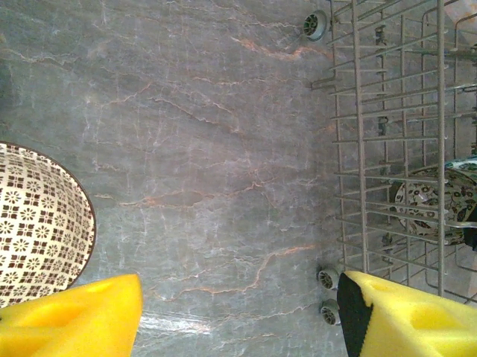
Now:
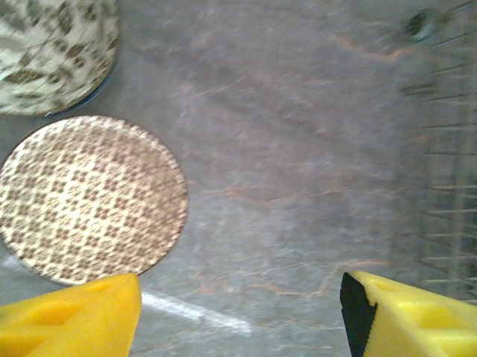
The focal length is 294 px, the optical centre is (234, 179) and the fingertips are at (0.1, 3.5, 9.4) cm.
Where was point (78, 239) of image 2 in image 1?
out of view
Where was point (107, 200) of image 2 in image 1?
[8, 228]
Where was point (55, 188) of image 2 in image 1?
out of view
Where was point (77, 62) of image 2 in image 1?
out of view
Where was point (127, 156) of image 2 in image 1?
[23, 179]
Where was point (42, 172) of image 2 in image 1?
out of view
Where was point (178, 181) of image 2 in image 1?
[82, 199]
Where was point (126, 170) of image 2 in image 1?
[25, 194]
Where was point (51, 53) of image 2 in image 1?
out of view
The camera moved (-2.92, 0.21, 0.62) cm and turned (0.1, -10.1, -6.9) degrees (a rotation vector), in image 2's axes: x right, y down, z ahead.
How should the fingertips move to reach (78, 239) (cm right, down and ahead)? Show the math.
In image 1: out of view, so can't triangulate
Estimated depth ≈ 22.4 cm
Right of the camera = (x - centre x) * depth / focal length = (78 - 234) * 22.4 / 294 = -11.9 cm
Down from the camera = (y - centre y) * depth / focal length = (239 - 179) * 22.4 / 294 = 4.6 cm
Offset = (right, down, depth) - fingertips = (-11.9, 4.6, 22.4) - (0.1, 3.5, 9.4) = (-12.0, 1.1, 13.0) cm
Between the fingers? no
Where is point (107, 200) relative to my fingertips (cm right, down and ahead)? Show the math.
In image 1: (8, 228)
Lens distortion: small, but the parallax is too slight for a reliable depth
Estimated depth ≈ 24.2 cm
Right of the camera = (x - centre x) * depth / focal length = (107 - 234) * 24.2 / 294 = -10.5 cm
Down from the camera = (y - centre y) * depth / focal length = (200 - 179) * 24.2 / 294 = 1.7 cm
Offset = (right, down, depth) - fingertips = (-10.5, 1.7, 24.2) - (0.1, 3.5, 9.4) = (-10.6, -1.8, 14.8) cm
Between the fingers? no
